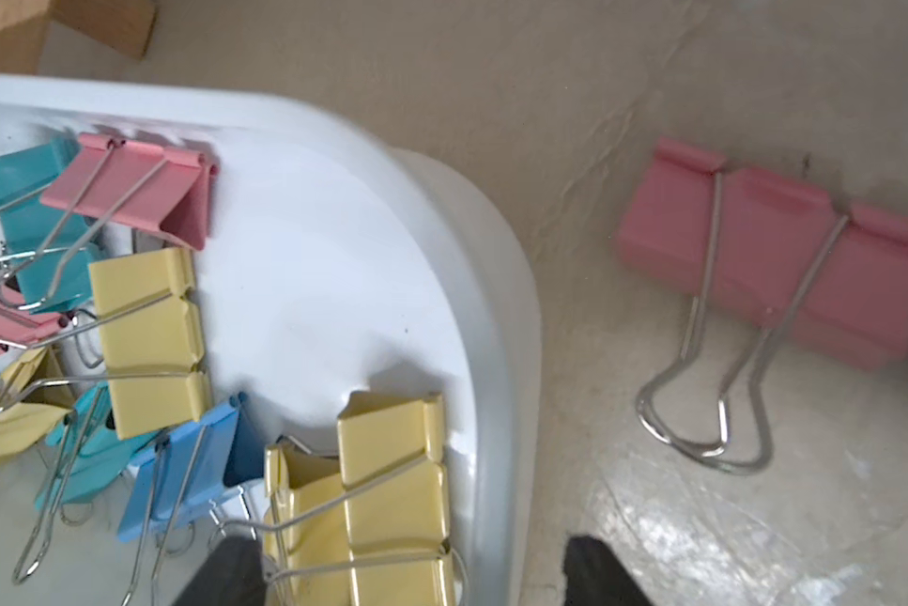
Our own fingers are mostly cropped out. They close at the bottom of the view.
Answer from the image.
Before grasping, in my camera's picture, do I need to go up or down to point straight at the pink clip at (168, 207)? I'd say up.
What's the approach-axis offset to the pink clip at (168, 207) from the fingertips in m? About 0.100 meters.
So is the pink clip at (168, 207) left of the fingers, or right of them? Hmm, left.
